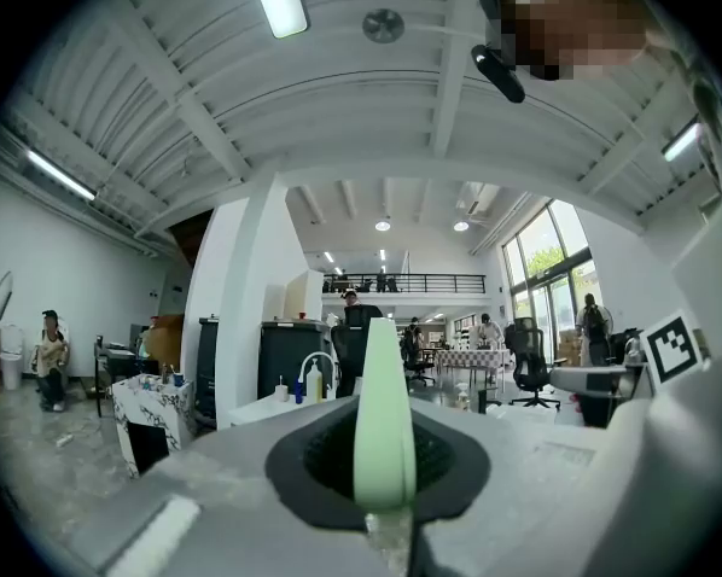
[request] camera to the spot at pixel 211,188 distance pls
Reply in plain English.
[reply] I'd say 1.6 meters.
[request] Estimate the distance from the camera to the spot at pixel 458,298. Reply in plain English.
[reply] Roughly 6.2 meters from the viewpoint.
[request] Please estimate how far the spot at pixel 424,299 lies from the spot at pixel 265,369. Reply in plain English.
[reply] Looks like 6.0 meters.
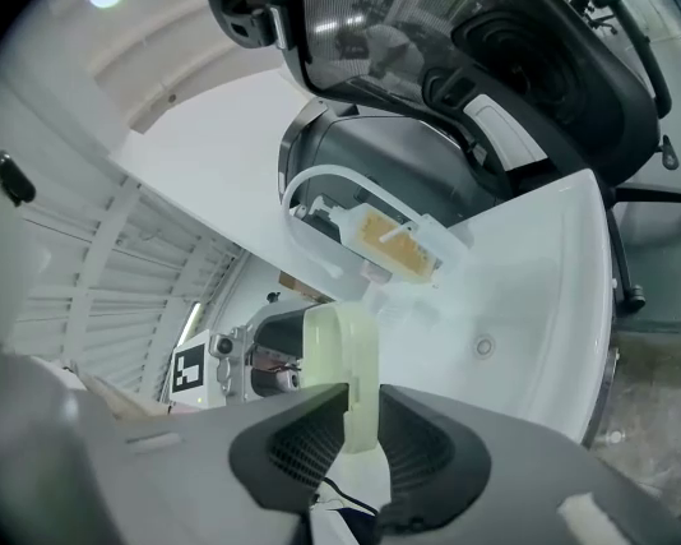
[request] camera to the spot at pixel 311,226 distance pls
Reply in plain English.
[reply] I'd say 0.9 meters.
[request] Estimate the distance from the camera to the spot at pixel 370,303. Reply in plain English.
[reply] Roughly 0.7 meters from the viewpoint.
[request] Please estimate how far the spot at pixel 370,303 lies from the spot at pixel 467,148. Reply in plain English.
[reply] Looks like 0.6 meters.
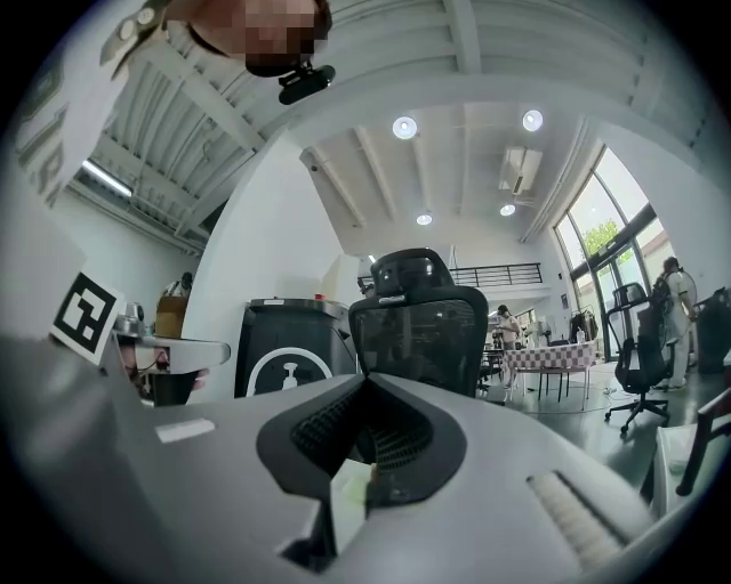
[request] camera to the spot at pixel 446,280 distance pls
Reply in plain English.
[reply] I'd say 0.5 meters.
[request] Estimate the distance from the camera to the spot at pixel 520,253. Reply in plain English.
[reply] Roughly 4.8 meters from the viewpoint.
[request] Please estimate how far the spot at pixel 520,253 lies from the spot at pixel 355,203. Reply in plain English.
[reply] Looks like 6.2 meters.
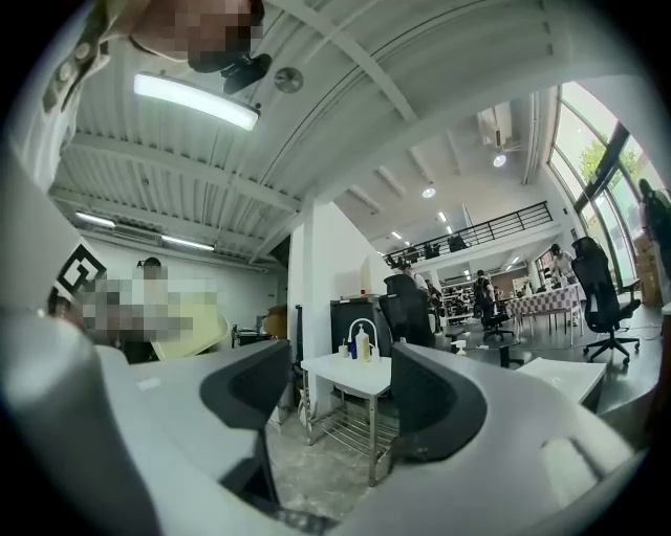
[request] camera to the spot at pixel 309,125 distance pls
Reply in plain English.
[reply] I'd say 1.2 meters.
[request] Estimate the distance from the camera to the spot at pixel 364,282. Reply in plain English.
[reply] Roughly 3.1 meters from the viewpoint.
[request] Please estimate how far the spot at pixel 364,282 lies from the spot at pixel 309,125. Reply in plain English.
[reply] Looks like 2.6 meters.
